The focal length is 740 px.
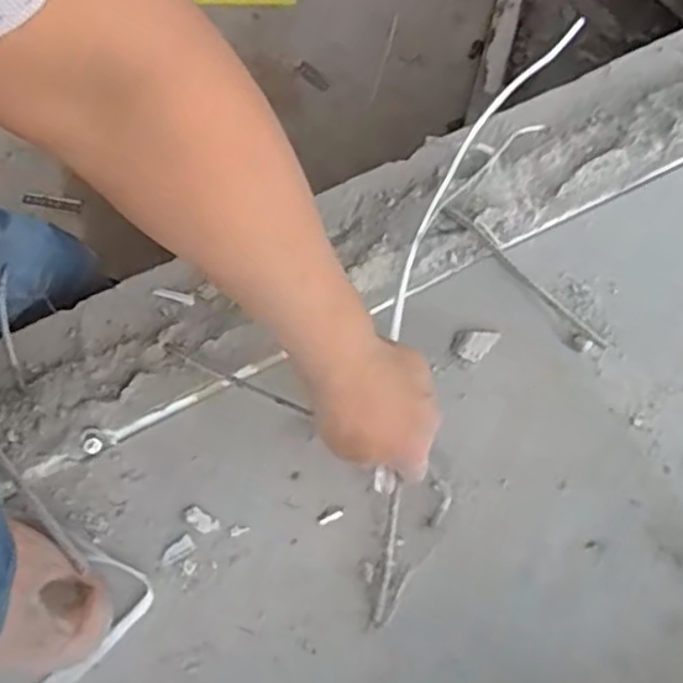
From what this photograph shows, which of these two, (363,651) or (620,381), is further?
(620,381)

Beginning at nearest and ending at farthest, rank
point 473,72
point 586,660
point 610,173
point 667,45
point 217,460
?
1. point 586,660
2. point 217,460
3. point 610,173
4. point 667,45
5. point 473,72

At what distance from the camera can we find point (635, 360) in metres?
0.61

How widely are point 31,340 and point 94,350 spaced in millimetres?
59

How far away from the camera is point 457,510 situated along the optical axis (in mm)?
572

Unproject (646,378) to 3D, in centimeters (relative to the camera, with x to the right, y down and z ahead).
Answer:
(24.7, 3.0, 59.9)

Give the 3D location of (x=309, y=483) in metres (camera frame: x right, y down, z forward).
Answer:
(-0.025, 0.111, 0.583)

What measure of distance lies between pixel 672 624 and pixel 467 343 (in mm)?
252

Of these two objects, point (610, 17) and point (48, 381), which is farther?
point (610, 17)

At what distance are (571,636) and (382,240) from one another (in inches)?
13.75

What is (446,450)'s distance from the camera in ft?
1.93

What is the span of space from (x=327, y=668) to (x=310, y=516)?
0.352 feet

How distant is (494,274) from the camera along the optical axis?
63.4 centimetres

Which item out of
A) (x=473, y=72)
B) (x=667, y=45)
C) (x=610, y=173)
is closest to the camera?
(x=610, y=173)

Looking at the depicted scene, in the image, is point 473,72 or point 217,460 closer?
point 217,460

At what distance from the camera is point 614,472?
0.58 m

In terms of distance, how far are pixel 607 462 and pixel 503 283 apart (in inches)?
6.61

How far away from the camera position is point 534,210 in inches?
26.23

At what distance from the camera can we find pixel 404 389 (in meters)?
0.47

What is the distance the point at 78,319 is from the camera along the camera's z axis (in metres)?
0.66

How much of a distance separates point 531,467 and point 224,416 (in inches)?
9.76

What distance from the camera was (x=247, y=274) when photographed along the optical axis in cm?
35.7

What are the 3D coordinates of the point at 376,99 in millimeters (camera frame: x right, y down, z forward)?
(69, -482, 1450)
